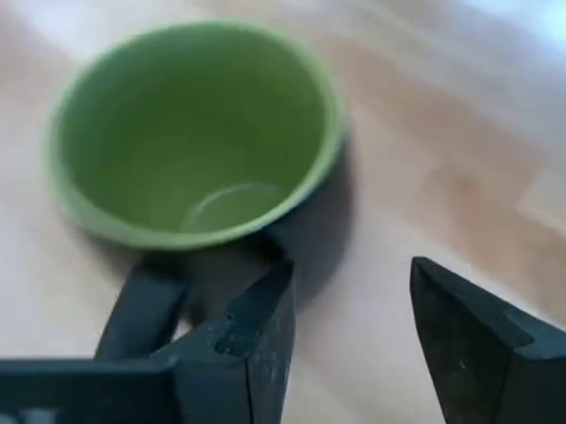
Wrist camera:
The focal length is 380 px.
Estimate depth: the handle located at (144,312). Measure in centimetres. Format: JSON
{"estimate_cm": 11.0}
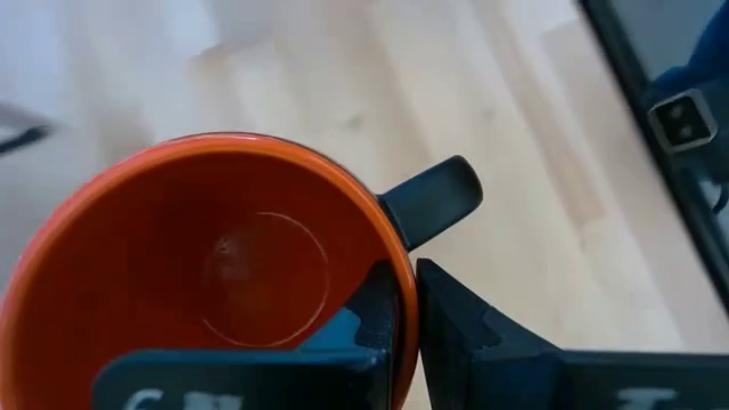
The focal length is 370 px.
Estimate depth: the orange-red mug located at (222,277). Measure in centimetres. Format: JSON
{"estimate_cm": 13.9}
